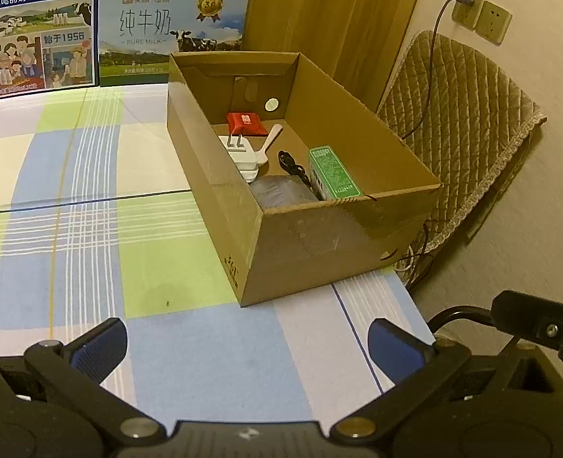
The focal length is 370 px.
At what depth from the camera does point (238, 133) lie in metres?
0.558

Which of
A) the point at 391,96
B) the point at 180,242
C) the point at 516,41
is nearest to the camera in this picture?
the point at 180,242

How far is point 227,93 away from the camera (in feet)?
1.771

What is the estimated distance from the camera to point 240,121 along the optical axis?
1.824 ft

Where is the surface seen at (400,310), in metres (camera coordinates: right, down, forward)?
(0.136, 0.092, 0.399)

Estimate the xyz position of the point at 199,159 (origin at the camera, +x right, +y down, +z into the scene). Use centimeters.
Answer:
(-8.9, -7.7, 39.3)

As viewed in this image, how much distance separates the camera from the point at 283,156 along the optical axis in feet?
1.765

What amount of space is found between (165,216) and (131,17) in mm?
389

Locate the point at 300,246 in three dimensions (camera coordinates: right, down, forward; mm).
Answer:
(16, 15, 320)

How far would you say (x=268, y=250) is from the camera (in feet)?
0.997

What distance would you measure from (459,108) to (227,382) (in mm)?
761

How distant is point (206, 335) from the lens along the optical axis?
32.9cm

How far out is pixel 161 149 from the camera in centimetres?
50.7

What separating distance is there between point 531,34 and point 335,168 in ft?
2.042

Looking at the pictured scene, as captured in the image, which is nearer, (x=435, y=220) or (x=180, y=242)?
(x=180, y=242)

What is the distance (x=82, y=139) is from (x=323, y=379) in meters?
0.466

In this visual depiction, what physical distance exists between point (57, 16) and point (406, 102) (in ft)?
2.695

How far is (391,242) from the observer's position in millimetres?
396

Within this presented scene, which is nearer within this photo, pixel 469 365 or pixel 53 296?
pixel 469 365

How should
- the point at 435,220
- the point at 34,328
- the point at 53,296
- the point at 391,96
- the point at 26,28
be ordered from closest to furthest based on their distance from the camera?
1. the point at 34,328
2. the point at 53,296
3. the point at 26,28
4. the point at 435,220
5. the point at 391,96

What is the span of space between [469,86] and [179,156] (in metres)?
0.653

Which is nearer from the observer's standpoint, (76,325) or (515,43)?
(76,325)

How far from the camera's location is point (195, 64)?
18.92 inches
